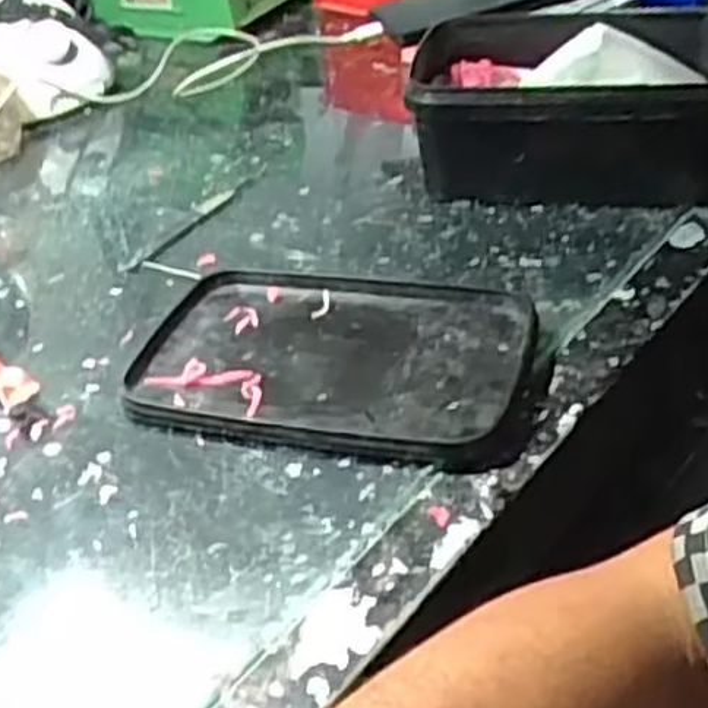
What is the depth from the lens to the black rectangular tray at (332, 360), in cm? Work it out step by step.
Opposite edges: (144, 345), (538, 397)
Real span parallel to the image plane: about 18.8 cm
Span in the image = sqrt((538 - 144)^2 + (397 - 345)^2) = 397 px
Focal length: about 1010 px
Depth = focal length * real span / span in the image = 1010 * 18.8 / 397 = 47.8 cm
